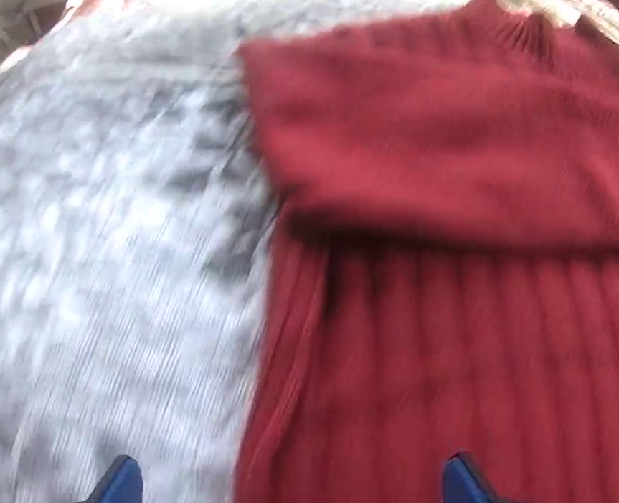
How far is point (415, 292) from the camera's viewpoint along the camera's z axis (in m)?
0.207

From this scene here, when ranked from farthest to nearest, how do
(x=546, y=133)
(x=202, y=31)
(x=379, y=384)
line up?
(x=202, y=31)
(x=546, y=133)
(x=379, y=384)

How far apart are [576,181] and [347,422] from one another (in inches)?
8.29

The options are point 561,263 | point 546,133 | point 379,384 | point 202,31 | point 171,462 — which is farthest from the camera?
point 202,31

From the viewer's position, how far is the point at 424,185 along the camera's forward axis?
24.2 cm

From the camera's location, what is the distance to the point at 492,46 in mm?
302

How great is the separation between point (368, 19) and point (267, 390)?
308 mm

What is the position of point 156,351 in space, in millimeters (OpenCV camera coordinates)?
(-68, 42, 182)

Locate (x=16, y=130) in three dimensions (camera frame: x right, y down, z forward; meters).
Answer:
(-0.210, -0.100, 0.263)

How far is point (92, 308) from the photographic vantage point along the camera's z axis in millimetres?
188

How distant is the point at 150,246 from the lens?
21.5 centimetres

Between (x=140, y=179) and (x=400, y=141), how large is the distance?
15.5cm

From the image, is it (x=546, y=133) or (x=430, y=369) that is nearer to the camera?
(x=430, y=369)

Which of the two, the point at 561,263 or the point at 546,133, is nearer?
the point at 561,263

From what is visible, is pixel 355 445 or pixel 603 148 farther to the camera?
pixel 603 148

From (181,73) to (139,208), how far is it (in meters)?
0.128

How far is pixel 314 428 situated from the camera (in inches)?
6.48

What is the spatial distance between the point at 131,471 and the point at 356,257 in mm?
147

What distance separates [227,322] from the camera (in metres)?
0.198

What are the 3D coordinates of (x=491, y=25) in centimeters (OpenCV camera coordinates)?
(14.9, -19.5, 31.0)

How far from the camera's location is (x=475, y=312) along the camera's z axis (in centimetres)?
20.2

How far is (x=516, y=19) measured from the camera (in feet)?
1.034

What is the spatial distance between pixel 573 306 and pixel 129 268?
233mm
